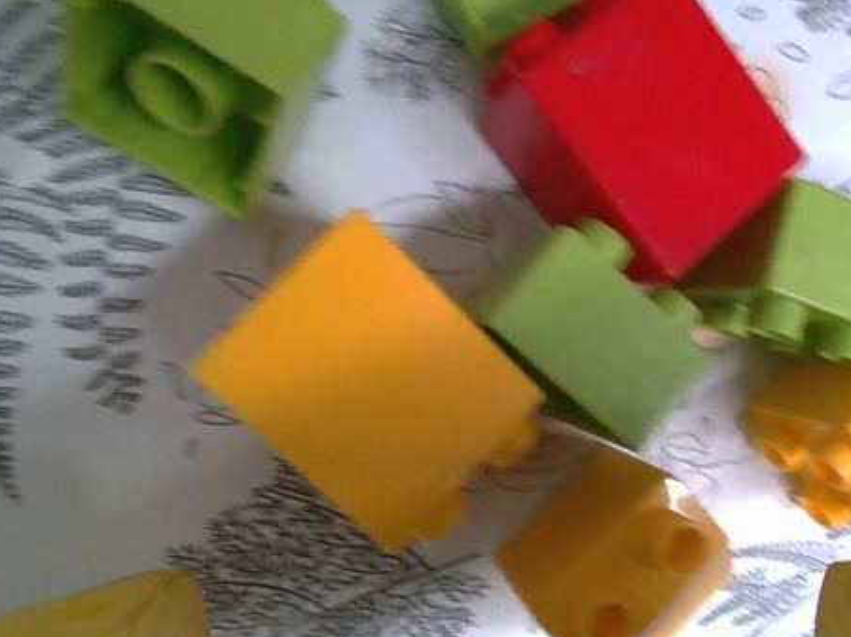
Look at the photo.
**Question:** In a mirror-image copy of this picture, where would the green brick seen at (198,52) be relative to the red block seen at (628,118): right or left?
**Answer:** right

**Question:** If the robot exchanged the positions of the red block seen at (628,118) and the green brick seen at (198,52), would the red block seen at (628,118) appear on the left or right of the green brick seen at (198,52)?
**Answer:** left

